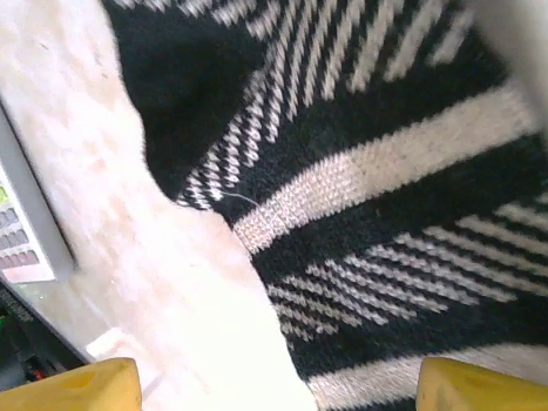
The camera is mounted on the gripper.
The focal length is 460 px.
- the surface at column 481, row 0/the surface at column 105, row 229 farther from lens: surface at column 105, row 229
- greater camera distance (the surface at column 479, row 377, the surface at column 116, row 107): surface at column 116, row 107
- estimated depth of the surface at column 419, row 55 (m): 0.081
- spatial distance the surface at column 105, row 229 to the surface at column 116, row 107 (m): 0.064
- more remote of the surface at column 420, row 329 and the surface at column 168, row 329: surface at column 168, row 329
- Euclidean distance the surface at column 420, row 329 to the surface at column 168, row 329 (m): 0.130
